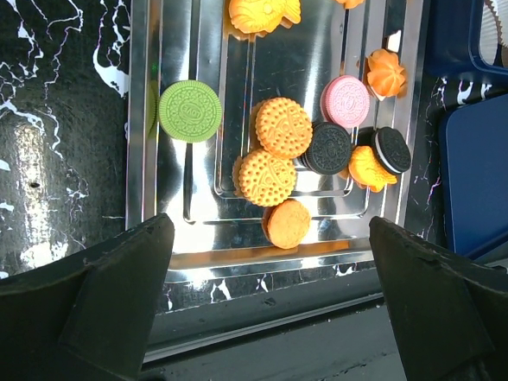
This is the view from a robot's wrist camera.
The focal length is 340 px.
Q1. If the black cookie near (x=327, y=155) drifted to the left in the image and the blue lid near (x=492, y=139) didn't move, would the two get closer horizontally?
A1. No.

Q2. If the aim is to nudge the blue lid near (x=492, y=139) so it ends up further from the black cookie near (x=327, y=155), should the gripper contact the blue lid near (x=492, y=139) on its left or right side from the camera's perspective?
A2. Left.

